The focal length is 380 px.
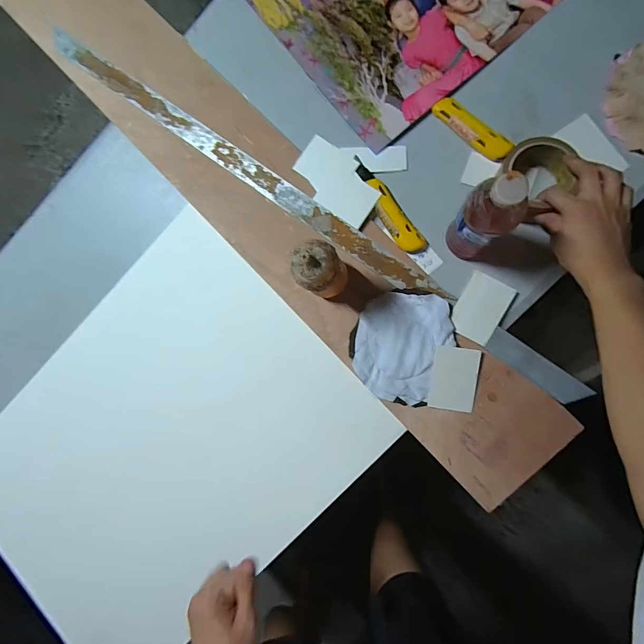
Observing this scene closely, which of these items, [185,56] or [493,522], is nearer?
[185,56]

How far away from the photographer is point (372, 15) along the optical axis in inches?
22.98

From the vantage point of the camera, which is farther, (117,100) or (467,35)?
(117,100)

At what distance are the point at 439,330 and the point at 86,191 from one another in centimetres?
65.6

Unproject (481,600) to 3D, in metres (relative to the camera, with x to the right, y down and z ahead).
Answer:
(0.512, 0.891, 1.238)

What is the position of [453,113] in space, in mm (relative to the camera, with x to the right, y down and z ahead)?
(191, -304, 550)

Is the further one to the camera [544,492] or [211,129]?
[544,492]

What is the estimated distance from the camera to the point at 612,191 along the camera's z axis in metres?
0.441

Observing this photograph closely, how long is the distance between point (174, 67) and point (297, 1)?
226 millimetres

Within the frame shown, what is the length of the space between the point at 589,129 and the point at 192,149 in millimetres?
593

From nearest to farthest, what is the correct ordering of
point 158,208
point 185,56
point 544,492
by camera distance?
point 185,56 < point 158,208 < point 544,492

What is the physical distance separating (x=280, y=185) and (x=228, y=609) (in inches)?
21.58

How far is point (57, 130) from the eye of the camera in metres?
1.558

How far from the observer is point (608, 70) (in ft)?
1.737

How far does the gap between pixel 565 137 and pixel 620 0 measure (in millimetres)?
205

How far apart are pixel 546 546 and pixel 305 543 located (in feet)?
2.496

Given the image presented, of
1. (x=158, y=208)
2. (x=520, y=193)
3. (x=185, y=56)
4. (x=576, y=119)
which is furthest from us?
(x=158, y=208)

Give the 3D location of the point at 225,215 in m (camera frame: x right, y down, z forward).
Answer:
(-0.154, -0.171, 0.604)

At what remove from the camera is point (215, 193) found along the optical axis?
0.606 metres

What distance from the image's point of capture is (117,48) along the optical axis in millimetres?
637

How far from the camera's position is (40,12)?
66.8cm

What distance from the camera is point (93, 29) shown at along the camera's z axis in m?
0.647

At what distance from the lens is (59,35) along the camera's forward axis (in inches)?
25.92
